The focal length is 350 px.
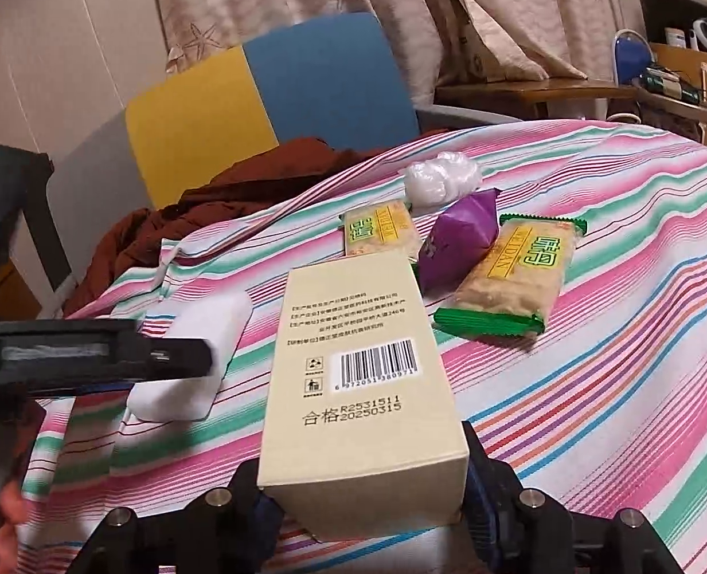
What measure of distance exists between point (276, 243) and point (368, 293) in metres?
0.212

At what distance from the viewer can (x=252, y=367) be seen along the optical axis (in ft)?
0.622

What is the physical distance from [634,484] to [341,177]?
35.7cm

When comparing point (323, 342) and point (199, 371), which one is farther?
point (199, 371)

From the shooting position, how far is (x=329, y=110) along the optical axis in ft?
2.744

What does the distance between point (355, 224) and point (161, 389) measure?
0.175 meters

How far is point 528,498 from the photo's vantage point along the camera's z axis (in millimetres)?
69

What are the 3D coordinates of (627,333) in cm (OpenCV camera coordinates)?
(12.7, 1.7, 12.7)

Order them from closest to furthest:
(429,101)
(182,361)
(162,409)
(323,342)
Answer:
(323,342) < (182,361) < (162,409) < (429,101)

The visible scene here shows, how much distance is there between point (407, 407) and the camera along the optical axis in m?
0.084

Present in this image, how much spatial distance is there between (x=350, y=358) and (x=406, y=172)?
21.5 centimetres

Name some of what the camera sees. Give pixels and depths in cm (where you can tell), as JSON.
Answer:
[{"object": "purple packet", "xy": [459, 240], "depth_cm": 17.9}, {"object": "cluttered desk", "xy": [663, 79]}, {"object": "block", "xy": [225, 325], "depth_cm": 20.6}, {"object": "beige carton", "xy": [359, 360], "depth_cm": 10.0}, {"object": "crumpled white bag", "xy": [442, 177], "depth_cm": 27.4}]

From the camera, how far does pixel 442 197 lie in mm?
276

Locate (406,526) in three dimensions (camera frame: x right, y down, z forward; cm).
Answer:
(1.6, 7.4, 9.0)

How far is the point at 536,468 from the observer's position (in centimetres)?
9.7

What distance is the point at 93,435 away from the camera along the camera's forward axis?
0.173m

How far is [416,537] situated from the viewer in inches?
3.61

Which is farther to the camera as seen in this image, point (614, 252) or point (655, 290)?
point (614, 252)
